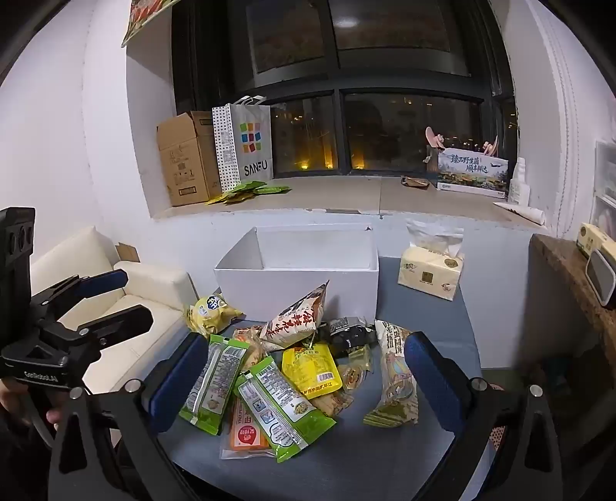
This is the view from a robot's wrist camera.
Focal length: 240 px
Which one is closer to the lens, the surface at [376, 270] or the grey tabletop seen at [366, 463], in this image?

the grey tabletop seen at [366, 463]

Determine the distance from the surface at [440, 228] to the grey tabletop seen at [366, 463]. I need it in centimetres.

approx. 41.1 cm

which is nearer, the surface at [316, 375] or the surface at [450, 396]

the surface at [450, 396]

